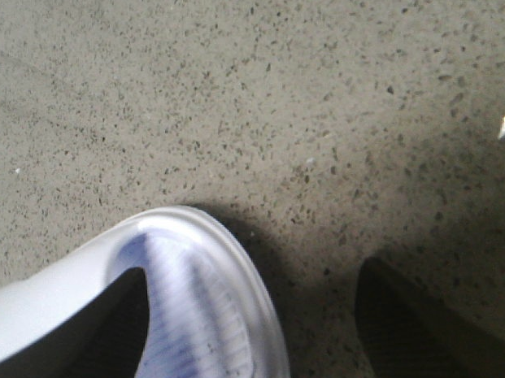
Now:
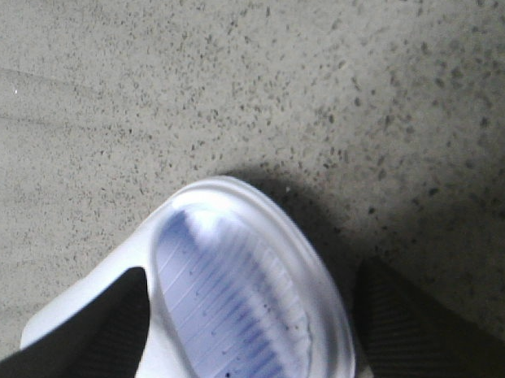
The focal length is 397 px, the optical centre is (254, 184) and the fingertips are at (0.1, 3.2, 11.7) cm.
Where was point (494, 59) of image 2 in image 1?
[456, 165]
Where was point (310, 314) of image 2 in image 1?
[256, 362]
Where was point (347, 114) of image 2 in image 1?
[322, 178]
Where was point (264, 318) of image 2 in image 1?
[205, 357]
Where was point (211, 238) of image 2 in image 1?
[168, 267]
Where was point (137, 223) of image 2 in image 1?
[88, 233]
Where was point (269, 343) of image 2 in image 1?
out of view
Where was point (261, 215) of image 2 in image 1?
[227, 256]
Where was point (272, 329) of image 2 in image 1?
[210, 370]
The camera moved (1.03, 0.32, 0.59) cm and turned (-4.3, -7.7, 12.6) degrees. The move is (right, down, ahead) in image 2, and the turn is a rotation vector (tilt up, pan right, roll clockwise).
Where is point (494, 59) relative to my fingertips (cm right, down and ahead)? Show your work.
Match in image 1: (456, 165)
Lens distortion: small
Corrected for the turn = (456, 165) rotated by (4.3, 7.7, -12.6) degrees = (517, 78)
Parallax in x = 517 - 494 = 23 px
Pixels from centre = 517 - 254 = 263 px
Depth = (focal length × move right - pixels from centre × move ahead) / parallax = (397 × 1.03 - 263 × 0.59) / 23 = (408.91 - 155.17) / 23 = 253.74 / 23 = 11.0 cm
Right of the camera = (x - centre x) × depth / focal length = (494 - 254) × 11.0 / 397 = 6.6 cm
Down from the camera = (y - centre y) × depth / focal length = (59 - 184) × 11.0 / 397 = -3.5 cm
Offset = (right, down, depth) - fingertips = (6.6, -3.5, 11.0) - (0.1, 3.2, 11.7) = (6.5, -6.7, -0.7) cm
Would closing now pinch that exact spot? no
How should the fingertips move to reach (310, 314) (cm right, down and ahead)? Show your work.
Match in image 1: (256, 362)
Lens distortion: small
Corrected for the turn = (256, 362) rotated by (4.3, 7.7, -12.6) degrees = (344, 320)
Parallax in x = 344 - 310 = 34 px
Pixels from centre = 344 - 254 = 90 px
Depth = (focal length × move right - pixels from centre × move ahead) / parallax = (397 × 1.03 - 90 × 0.59) / 34 = (408.91 - 53.1) / 34 = 355.81 / 34 = 10.5 cm
Right of the camera = (x - centre x) × depth / focal length = (310 - 254) × 10.5 / 397 = 1.5 cm
Down from the camera = (y - centre y) × depth / focal length = (314 - 184) × 10.5 / 397 = 3.4 cm
Offset = (right, down, depth) - fingertips = (1.5, 3.4, 10.5) - (0.1, 3.2, 11.7) = (1.4, 0.2, -1.2) cm
Would closing now pinch that exact spot? yes
